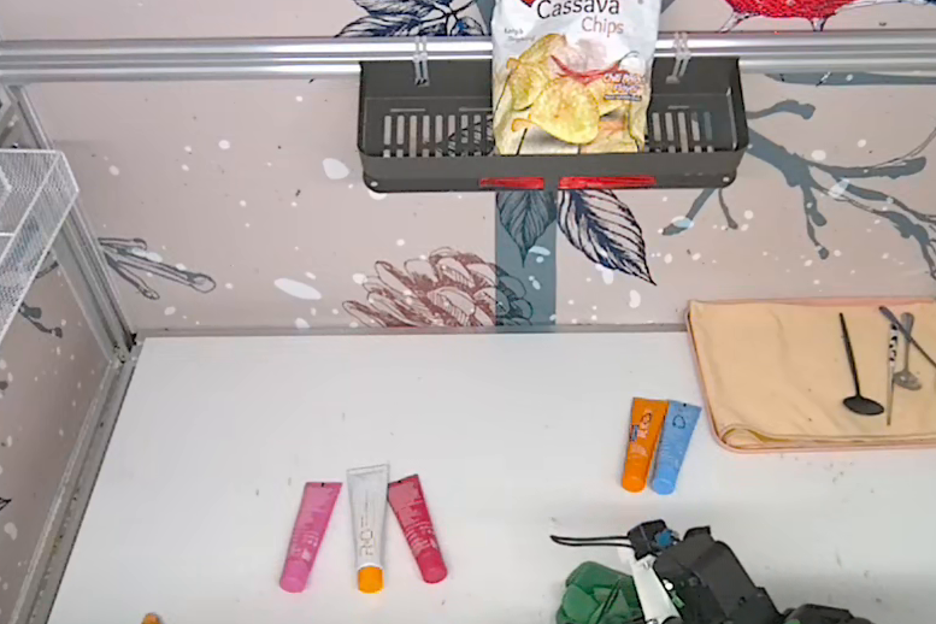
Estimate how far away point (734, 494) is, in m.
1.058
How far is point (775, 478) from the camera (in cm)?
107.8
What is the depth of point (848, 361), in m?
1.190
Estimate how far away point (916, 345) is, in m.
1.206
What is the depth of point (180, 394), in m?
1.185
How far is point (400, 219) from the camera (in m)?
1.158
